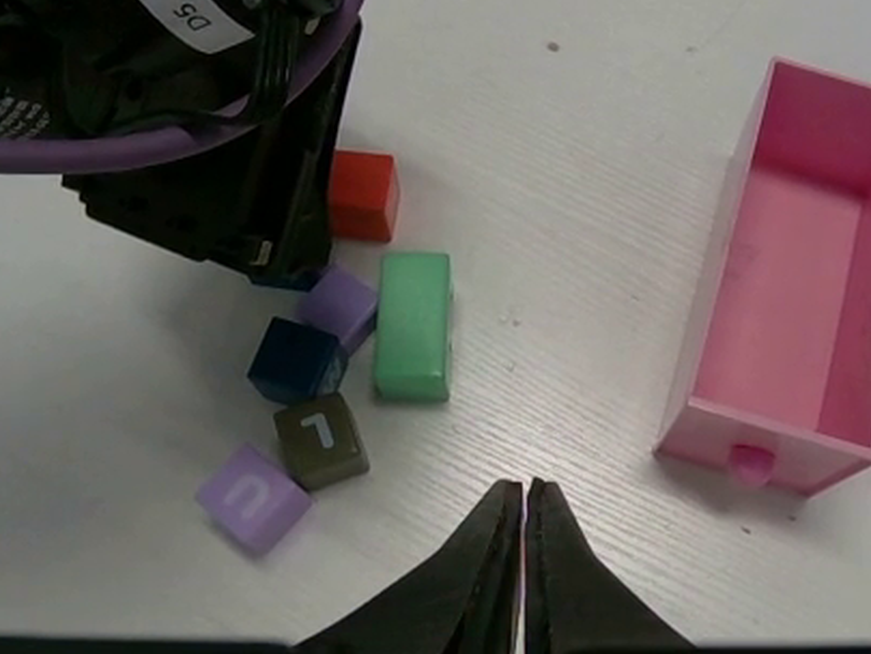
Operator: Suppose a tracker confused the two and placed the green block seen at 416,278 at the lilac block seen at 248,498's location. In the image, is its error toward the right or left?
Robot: left
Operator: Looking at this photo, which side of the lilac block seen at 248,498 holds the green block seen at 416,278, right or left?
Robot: right
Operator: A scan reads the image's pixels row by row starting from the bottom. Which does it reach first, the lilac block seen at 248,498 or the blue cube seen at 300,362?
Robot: the lilac block
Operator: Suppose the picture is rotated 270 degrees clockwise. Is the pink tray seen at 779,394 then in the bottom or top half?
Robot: top
